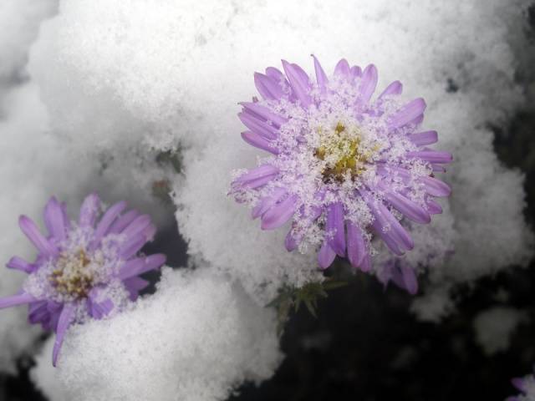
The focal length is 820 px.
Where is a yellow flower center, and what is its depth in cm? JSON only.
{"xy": [343, 152], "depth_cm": 12.0}
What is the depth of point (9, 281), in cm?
15.7
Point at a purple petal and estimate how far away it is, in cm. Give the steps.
Pixel: (62, 330)
Endpoints: (52, 363), (69, 304)
Size in the image = sqrt((69 - 52)^2 + (363 - 304)^2) = 61 px
Physical size ≈ 1.0 cm
Distance = focal length * physical size / size in the image = 820 * 1.0 / 61 = 13.4 cm
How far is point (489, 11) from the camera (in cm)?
14.2
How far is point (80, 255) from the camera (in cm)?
14.2
